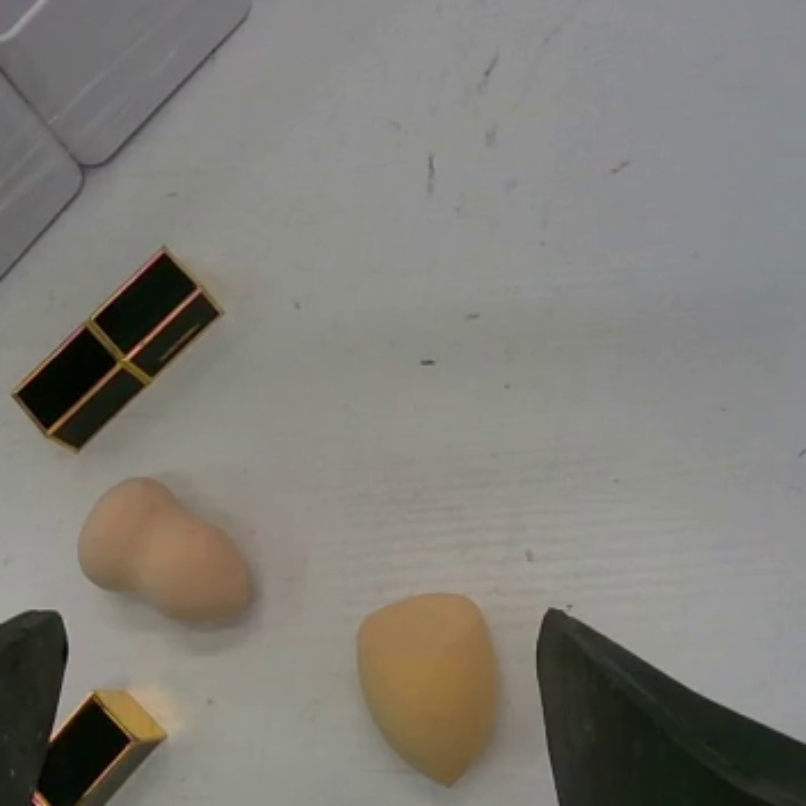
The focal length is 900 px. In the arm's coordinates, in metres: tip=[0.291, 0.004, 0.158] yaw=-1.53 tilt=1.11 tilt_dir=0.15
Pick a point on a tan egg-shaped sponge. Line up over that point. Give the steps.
Tan egg-shaped sponge: pixel (423, 649)
Where the gripper would land: (398, 674)
Error right in the picture ~ 0.007 m
Error up in the picture ~ 0.007 m
Picture right, in the arm's axes = (cos(yaw), sin(yaw)) = (cos(-1.53), sin(-1.53)) = (0.041, -0.999)
Picture up, in the arm's axes = (-sin(yaw), cos(yaw)) = (0.999, 0.041)
Move = error right * picture right + error up * picture up = 0.007 * (0.041, -0.999) + 0.007 * (0.999, 0.041) = (0.007, -0.007) m
Goal = tip + move = (0.291, 0.004) + (0.007, -0.007) = (0.298, -0.003) m
Length of the move = sqrt(0.007**2 + (-0.007)**2) = 0.010 m
Lined up to begin with (within 0.02 m)? 0.010 < 0.02, so yes
